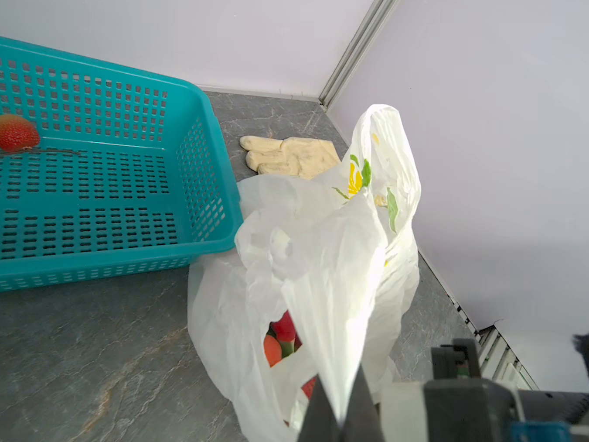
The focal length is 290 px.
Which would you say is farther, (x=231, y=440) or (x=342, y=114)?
(x=342, y=114)

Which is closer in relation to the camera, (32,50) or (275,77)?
(32,50)

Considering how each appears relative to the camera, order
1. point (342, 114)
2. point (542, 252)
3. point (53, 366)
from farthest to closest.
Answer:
point (342, 114) → point (542, 252) → point (53, 366)

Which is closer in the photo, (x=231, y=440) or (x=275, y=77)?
(x=231, y=440)

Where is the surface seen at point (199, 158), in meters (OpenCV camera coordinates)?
(-0.129, -0.083, 0.433)

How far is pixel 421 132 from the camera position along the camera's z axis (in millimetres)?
681

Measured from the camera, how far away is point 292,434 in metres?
0.22

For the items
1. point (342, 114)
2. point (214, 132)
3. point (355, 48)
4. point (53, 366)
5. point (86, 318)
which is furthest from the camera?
point (342, 114)

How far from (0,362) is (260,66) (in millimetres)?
613

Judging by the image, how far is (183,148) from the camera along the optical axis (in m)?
0.47

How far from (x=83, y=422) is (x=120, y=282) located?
0.13m

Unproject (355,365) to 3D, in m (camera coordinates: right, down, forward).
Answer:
(0.016, 0.035, 0.076)

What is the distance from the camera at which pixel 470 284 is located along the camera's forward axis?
67.0cm

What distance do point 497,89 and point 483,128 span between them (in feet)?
0.25

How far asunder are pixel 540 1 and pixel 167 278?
753mm

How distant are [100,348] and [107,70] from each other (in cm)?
30.6

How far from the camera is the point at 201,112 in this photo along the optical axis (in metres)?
0.44

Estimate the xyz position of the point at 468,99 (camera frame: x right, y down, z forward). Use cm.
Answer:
(38.1, -24.9, 59.0)

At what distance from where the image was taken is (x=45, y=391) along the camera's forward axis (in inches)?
12.03

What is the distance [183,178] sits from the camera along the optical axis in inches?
18.28

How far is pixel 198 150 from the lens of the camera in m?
0.44

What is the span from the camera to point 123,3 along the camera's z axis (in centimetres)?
47.4

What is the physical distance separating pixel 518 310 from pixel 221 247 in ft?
2.15
